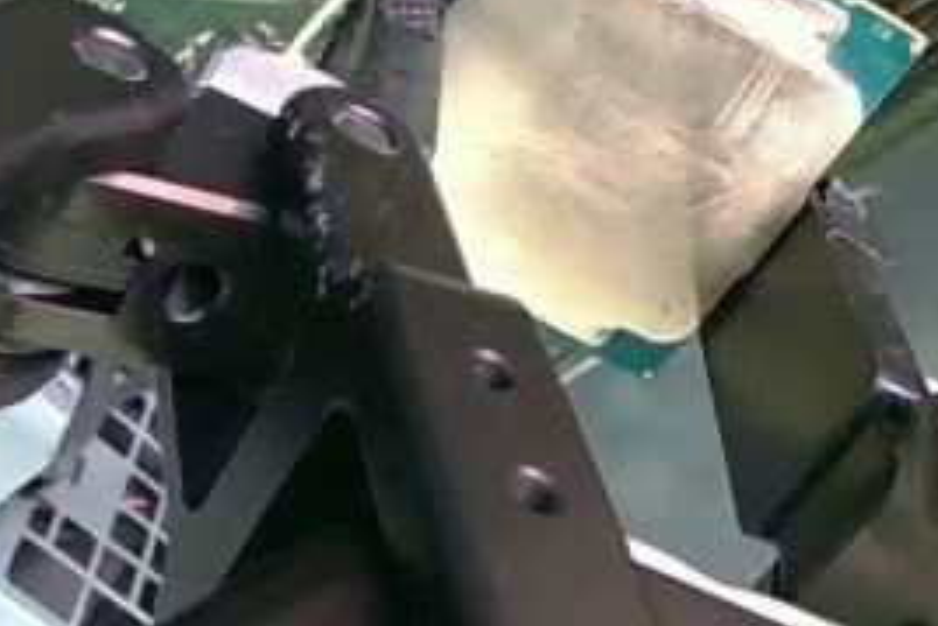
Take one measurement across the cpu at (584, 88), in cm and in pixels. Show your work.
True size ≈ 4.3 cm
Endpoints: (445, 5), (793, 214)
Apparent size = sqrt((793 - 445)^2 + (214 - 5)^2) = 406 px
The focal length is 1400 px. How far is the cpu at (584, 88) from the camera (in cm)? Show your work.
Distance = focal length * true size / apparent size = 1400 * 4.3 / 406 = 14.8 cm
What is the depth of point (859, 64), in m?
0.143
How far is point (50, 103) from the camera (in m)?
0.095
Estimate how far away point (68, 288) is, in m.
0.102
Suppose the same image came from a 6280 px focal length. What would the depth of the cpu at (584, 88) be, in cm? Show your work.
Distance = focal length * true size / apparent size = 6280 * 4.3 / 406 = 66.5 cm
